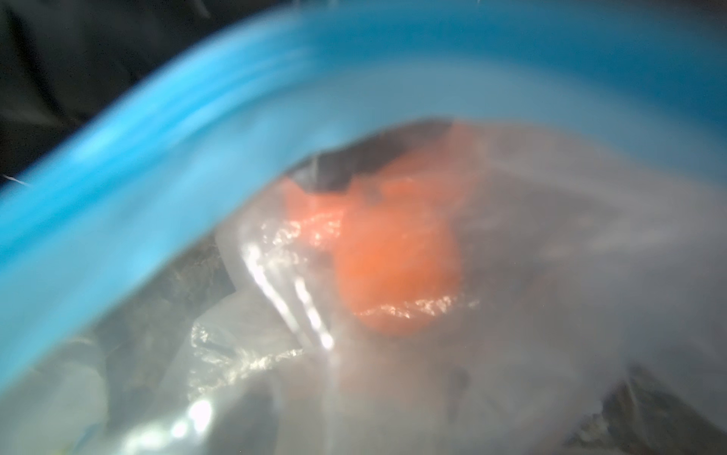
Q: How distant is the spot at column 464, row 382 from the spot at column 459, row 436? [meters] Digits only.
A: 0.099
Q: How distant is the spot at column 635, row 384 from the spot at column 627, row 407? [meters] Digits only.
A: 0.015
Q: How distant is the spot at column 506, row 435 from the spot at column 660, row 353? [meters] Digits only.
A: 0.108
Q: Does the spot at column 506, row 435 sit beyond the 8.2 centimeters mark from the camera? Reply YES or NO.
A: YES
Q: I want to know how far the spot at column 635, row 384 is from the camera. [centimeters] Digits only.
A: 15.2
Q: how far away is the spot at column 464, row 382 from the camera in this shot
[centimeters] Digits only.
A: 16.7
